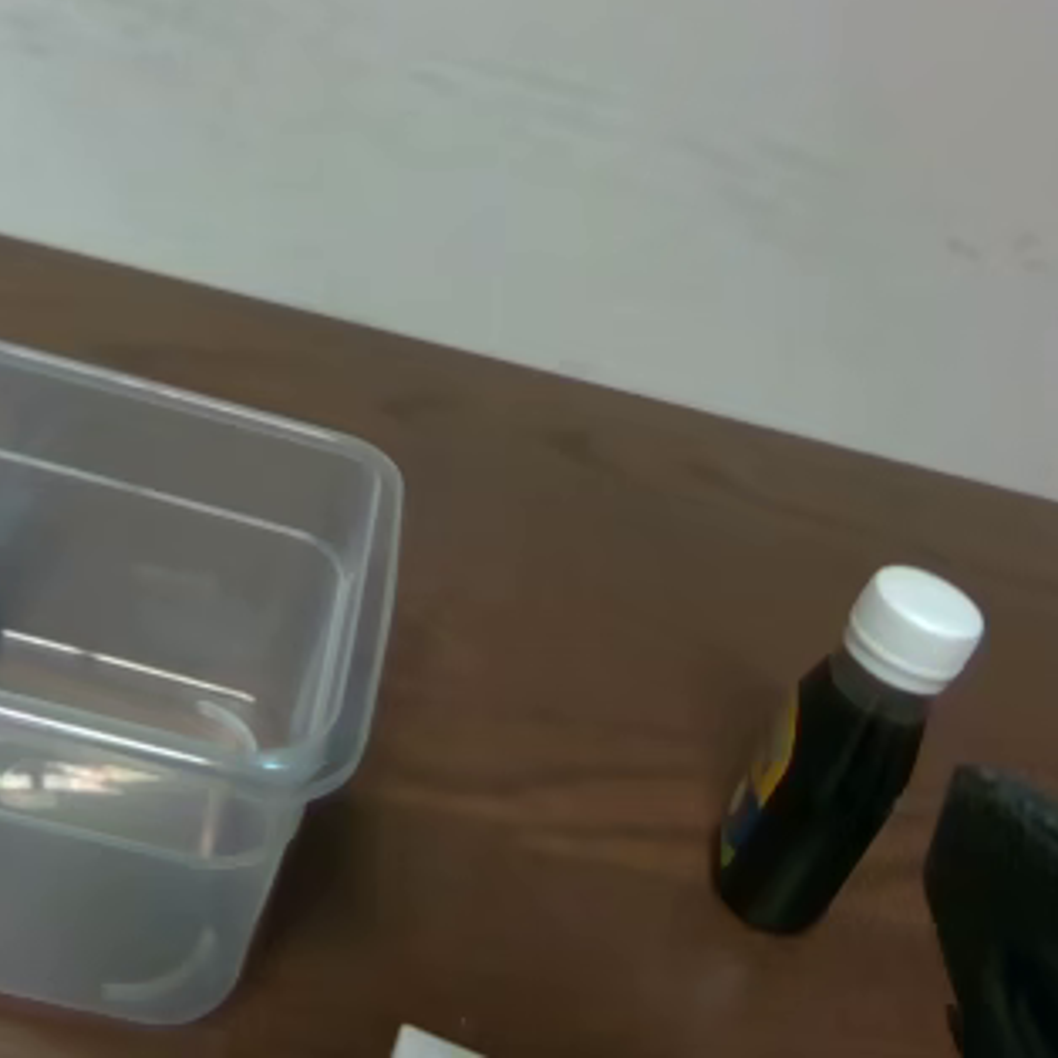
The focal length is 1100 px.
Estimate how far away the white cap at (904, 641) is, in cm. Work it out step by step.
Physical size ≈ 3.2 cm
Edge pixels: (879, 679), (945, 581)
Apparent size = √((945 − 879)² + (679 − 581)²) = 118 px
Distance from the camera = focal length × physical size / apparent size = 1100 × 3.2 / 118 = 29.8 cm
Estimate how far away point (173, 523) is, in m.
0.318
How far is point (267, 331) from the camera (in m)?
0.582
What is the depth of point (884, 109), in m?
0.546
